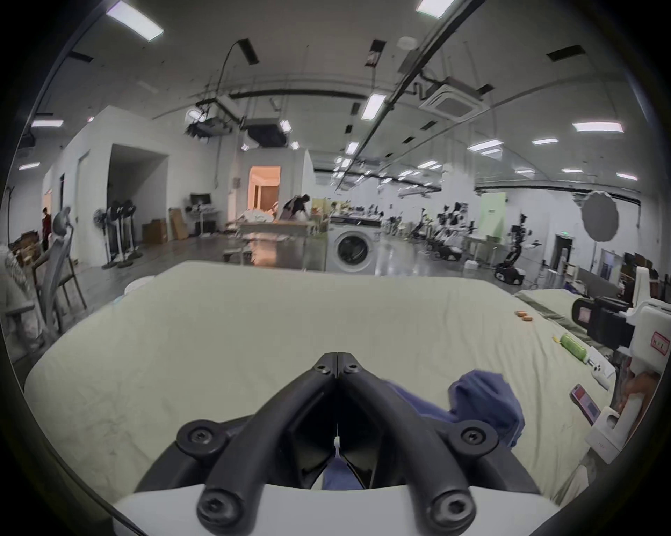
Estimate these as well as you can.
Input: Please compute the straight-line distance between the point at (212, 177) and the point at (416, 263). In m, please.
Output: 6.540 metres
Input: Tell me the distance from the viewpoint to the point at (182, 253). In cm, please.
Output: 315.0 centimetres
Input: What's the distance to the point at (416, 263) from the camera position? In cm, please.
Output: 402.7 centimetres
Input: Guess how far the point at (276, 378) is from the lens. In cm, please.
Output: 34.0 centimetres
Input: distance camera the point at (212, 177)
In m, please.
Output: 5.220 metres
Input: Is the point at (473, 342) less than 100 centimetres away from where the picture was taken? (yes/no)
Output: Yes
